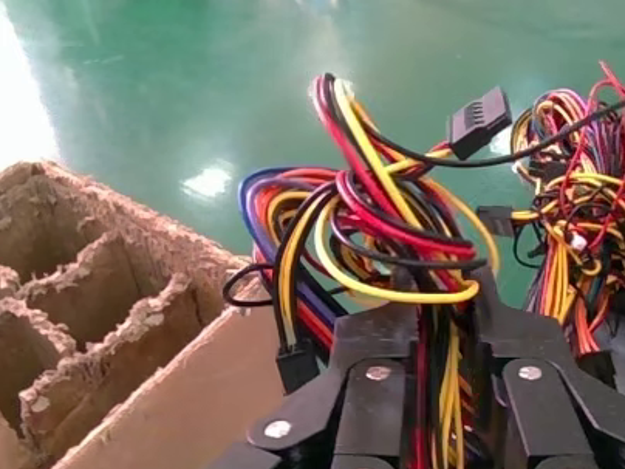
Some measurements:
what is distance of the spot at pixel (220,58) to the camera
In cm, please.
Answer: 291.0 centimeters
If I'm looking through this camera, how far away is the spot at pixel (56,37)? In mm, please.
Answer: 3147 millimeters
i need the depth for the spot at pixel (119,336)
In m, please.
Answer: 0.488 meters
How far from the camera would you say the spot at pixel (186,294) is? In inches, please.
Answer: 20.8 inches
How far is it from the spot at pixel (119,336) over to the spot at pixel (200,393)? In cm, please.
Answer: 7.8 centimeters
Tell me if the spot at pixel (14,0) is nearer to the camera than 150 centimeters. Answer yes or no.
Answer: no
